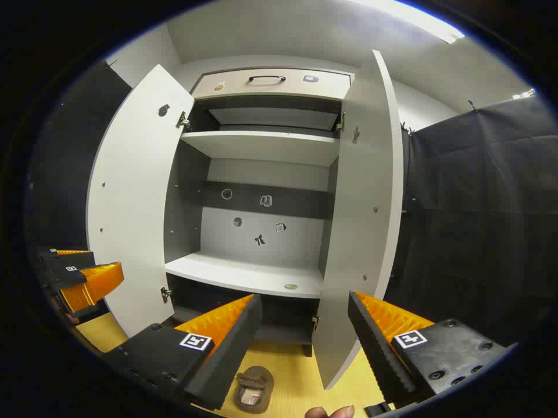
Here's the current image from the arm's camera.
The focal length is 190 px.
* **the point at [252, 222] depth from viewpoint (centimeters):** 75
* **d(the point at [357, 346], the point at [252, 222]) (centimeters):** 63
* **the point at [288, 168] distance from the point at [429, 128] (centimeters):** 109
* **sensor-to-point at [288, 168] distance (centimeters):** 75
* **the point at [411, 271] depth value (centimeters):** 87
